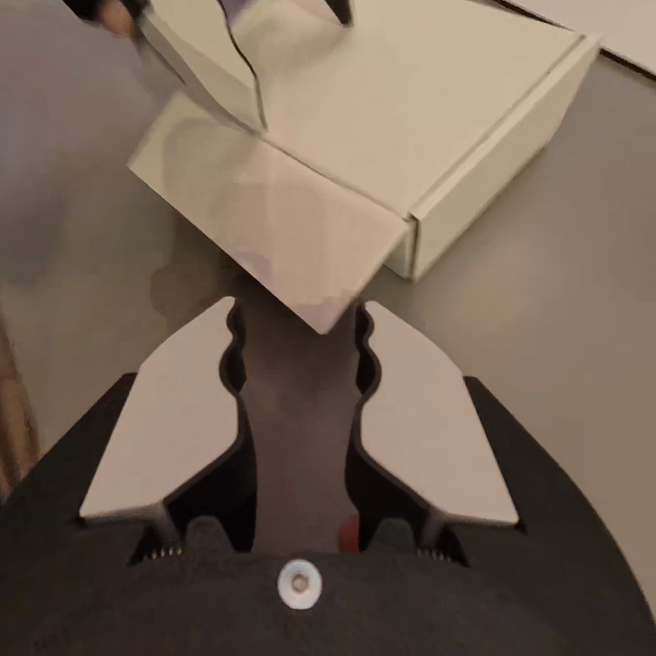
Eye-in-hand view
> What's the z-distance of pixel (x=613, y=512) from the camera in centimeters? Leave out the unit.
14.4
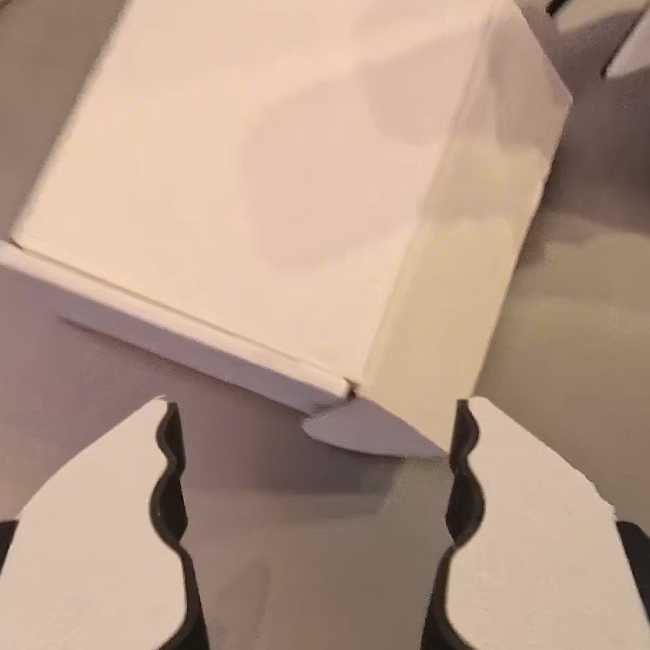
> What's the z-distance of pixel (x=93, y=187) from the camera in centimeters? Leave out the unit.
16.7
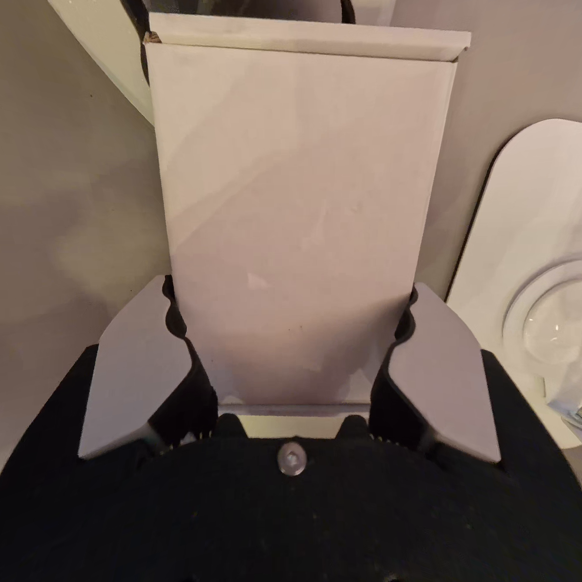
> What's the z-distance of pixel (x=276, y=91) from the camera in centimeters? Leave out the unit.
8.3
